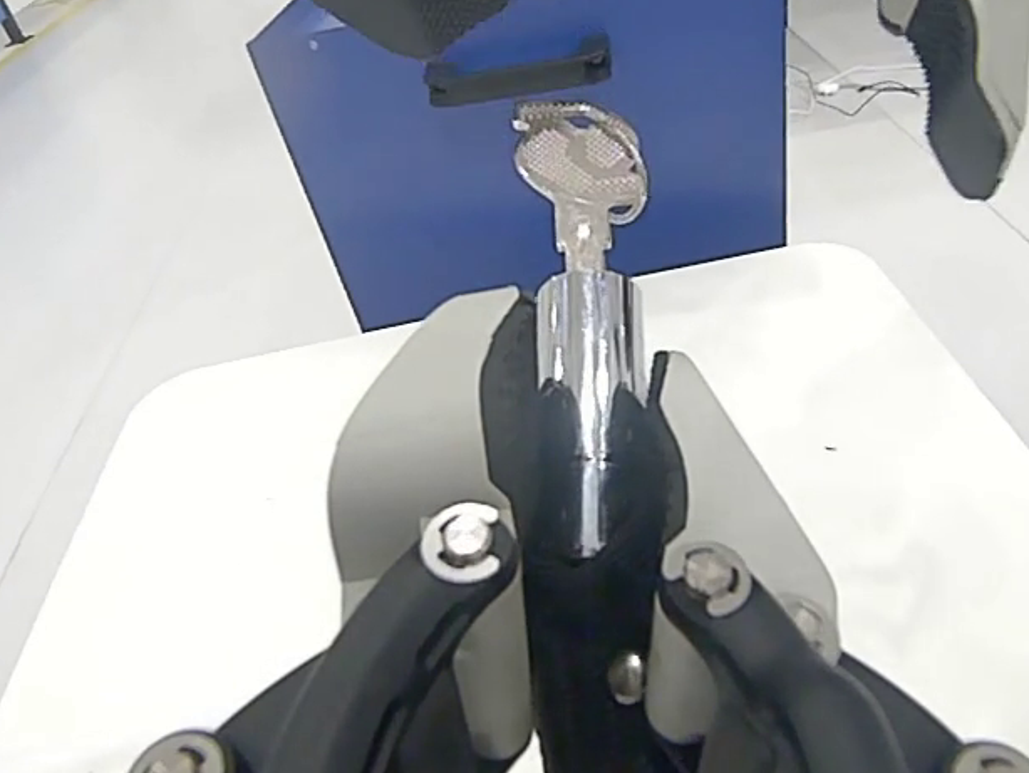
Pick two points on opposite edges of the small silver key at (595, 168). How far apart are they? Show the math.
Physical span ≈ 2.1 cm
Endpoints: (543, 195), (639, 146)
Span in pixels = √((639 − 543)² + (195 − 146)²) = 108 px
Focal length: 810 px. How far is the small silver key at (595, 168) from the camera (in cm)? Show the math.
Distance from the camera = focal length × physical span / span in pixels = 810 × 2.1 / 108 = 15.8 cm
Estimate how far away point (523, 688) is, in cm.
9.4
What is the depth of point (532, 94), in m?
0.595
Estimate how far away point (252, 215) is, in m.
2.248
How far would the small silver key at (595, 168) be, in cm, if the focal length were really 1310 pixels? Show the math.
Distance from the camera = focal length × physical span / span in pixels = 1310 × 2.1 / 108 = 25.5 cm
